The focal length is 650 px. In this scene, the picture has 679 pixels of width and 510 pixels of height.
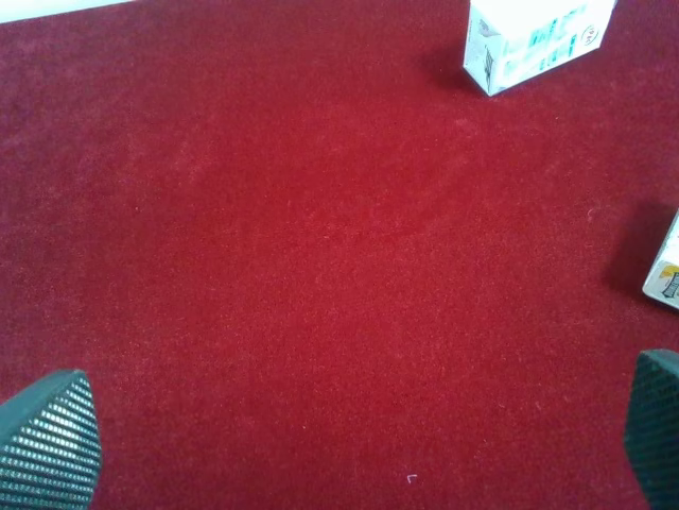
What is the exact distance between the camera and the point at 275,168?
48.6 centimetres

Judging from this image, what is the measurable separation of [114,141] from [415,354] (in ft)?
0.964

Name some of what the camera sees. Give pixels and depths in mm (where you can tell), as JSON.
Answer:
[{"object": "yellow-white carton", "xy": [666, 266]}, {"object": "white-blue carton", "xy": [536, 38], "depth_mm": 486}]

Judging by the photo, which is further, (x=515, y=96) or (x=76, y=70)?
(x=76, y=70)

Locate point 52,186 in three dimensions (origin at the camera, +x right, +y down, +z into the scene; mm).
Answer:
(-217, -53, 489)

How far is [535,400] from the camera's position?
14.71 inches

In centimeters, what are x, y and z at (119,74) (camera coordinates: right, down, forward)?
(-19.1, -15.5, 55.7)

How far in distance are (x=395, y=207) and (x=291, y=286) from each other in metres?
0.095

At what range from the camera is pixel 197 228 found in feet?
1.504

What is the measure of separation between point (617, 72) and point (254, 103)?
0.292 m

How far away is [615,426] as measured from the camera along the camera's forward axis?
36.3cm

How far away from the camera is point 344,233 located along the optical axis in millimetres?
448

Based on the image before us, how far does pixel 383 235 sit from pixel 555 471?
18.2 centimetres

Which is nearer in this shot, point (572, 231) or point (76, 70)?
point (572, 231)

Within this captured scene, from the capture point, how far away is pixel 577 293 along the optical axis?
411mm

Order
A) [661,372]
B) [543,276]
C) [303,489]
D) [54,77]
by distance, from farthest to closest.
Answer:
[54,77] → [543,276] → [303,489] → [661,372]

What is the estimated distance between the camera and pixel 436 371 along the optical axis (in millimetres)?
387

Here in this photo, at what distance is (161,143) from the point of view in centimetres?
50.7
